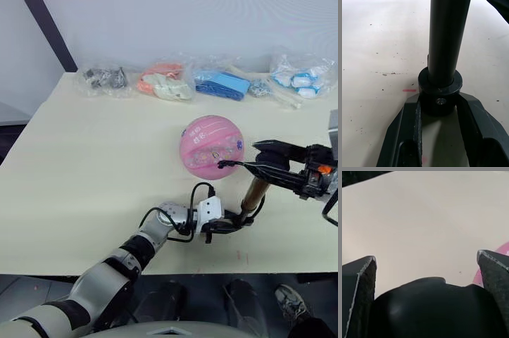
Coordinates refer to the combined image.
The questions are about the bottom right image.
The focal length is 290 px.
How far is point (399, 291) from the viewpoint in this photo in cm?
8.6

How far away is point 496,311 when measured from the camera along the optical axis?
3.25 inches

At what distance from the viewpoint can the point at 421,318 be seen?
0.248 feet

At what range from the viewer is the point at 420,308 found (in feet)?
0.256

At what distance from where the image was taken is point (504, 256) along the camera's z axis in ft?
0.292

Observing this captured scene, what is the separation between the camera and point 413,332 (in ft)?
0.238

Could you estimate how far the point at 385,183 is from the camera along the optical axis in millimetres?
814
